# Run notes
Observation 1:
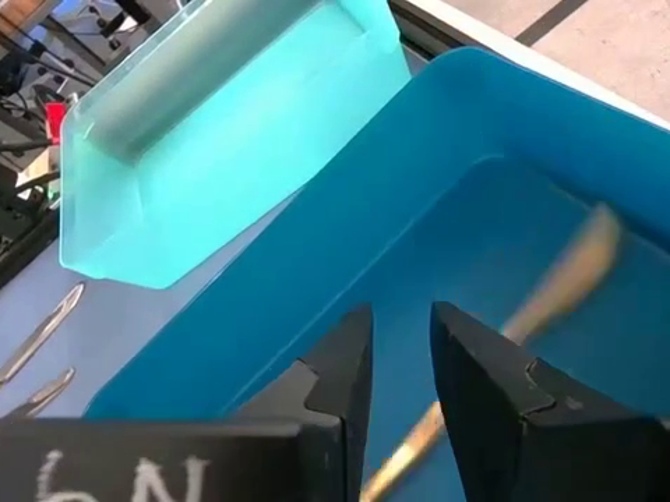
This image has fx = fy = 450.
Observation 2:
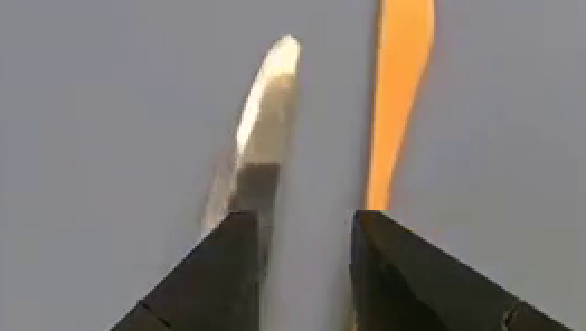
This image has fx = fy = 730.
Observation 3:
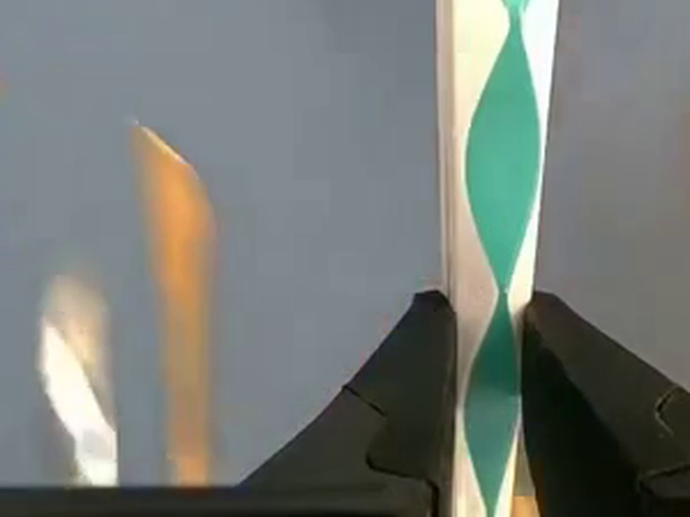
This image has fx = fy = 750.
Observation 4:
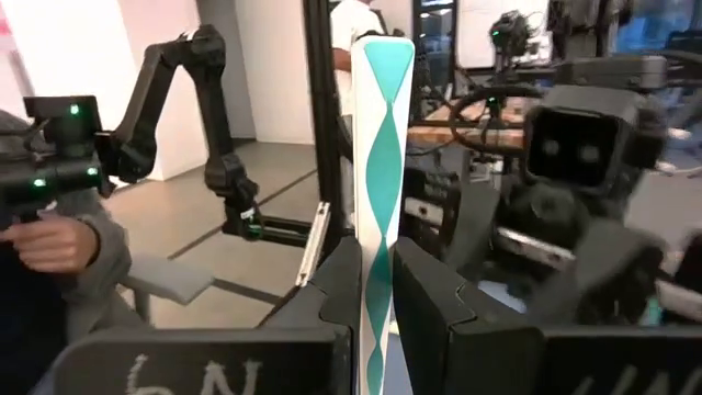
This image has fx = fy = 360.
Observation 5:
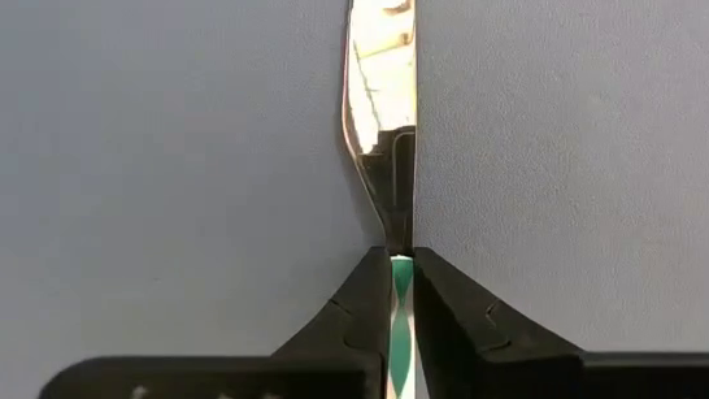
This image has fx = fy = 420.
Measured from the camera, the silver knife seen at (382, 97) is 9.8 centimetres away.
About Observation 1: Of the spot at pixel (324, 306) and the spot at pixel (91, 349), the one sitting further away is the spot at pixel (91, 349).
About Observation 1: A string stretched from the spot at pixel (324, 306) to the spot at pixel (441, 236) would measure 7.5 centimetres.
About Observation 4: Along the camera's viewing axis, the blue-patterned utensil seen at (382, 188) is 9.5 centimetres out.
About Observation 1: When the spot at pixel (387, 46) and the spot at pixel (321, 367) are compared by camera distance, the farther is the spot at pixel (387, 46).
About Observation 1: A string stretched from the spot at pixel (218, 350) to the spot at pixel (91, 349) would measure 16.9 centimetres.
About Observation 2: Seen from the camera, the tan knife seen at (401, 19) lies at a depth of 21.6 centimetres.
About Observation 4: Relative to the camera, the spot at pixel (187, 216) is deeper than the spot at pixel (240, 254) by 61.6 centimetres.
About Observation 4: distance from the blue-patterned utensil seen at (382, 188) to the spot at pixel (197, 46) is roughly 63.2 centimetres
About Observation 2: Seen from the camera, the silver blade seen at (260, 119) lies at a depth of 22.0 centimetres.
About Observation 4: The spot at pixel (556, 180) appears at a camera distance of 18.7 centimetres.
